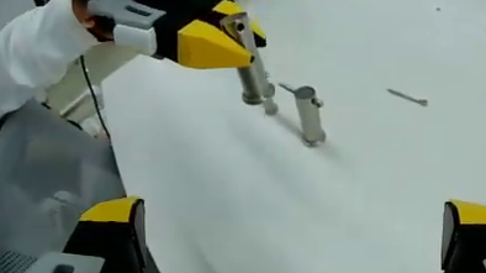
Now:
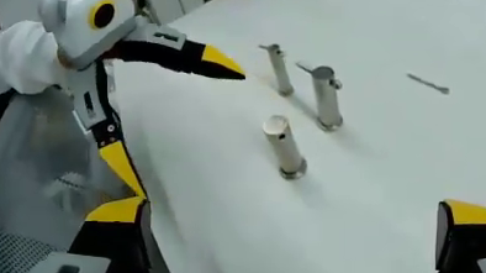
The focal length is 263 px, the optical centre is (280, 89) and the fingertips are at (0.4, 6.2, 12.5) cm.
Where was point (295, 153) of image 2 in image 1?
[282, 168]
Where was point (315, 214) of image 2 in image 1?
[304, 225]
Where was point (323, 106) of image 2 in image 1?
[307, 124]
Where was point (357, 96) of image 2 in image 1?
[339, 114]
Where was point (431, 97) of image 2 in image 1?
[412, 110]
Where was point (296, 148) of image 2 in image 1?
[283, 164]
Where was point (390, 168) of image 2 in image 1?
[373, 180]
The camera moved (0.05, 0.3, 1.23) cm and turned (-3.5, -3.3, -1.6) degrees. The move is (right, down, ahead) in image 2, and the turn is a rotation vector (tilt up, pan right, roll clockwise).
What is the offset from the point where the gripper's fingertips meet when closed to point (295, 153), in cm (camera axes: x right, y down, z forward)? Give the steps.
In image 1: (282, 168)
Lens distortion: small
Without the rotation = (282, 168) rotated by (3.5, 3.3, 1.6) degrees = (295, 151)
Shift in y = 151 - 153 = -2 px, too small to triangulate
Depth ≈ 20.9 cm
Right of the camera = (x - centre x) · depth / focal length = (295 - 280) · 20.9 / 263 = 1.2 cm
Down from the camera = (y - centre y) · depth / focal length = (153 - 89) · 20.9 / 263 = 5.1 cm
From the fingertips = (right, down, depth) - fingertips = (1.2, 5.1, 20.9) - (0.4, 6.2, 12.5) = (0.8, -1.1, 8.4) cm
Is that point where the fingertips would close? no
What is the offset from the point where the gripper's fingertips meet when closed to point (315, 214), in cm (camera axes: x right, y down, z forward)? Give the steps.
In image 1: (304, 225)
Lens distortion: too large to triangulate
Depth ≈ 19.4 cm
Right of the camera ≈ 2.8 cm
Down from the camera ≈ 10.1 cm
From the fingertips = (right, down, depth) - fingertips = (2.8, 10.1, 19.4) - (0.4, 6.2, 12.5) = (2.4, 3.9, 6.9) cm
Is that point where the fingertips would close? no
